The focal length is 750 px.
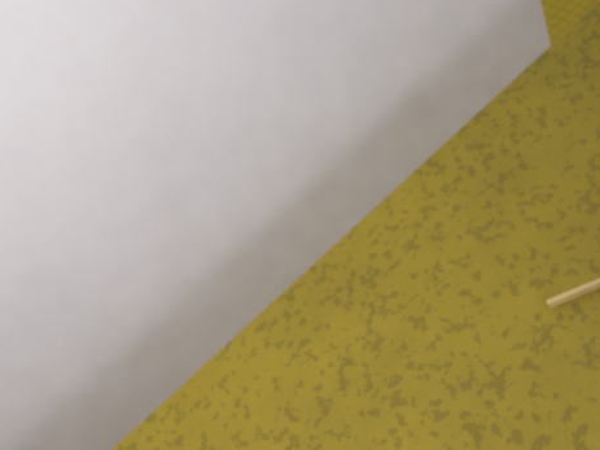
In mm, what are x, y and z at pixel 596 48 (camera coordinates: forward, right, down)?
(578, 237, -141)

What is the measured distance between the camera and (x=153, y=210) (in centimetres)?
68.9

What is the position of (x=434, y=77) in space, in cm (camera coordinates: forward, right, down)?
(79.9, 14.6, -16.0)

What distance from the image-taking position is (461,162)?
567 millimetres

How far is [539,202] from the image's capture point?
1.680 ft

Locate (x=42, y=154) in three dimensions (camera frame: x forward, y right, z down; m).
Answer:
(0.610, -0.200, -0.055)

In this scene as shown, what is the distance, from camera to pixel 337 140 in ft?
2.516

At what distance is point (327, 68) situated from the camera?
717 millimetres

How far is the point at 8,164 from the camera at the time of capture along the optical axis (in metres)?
0.599

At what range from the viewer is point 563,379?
42.8cm

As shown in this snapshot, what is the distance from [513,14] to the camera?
82.0 cm

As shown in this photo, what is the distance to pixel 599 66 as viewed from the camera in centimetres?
56.5
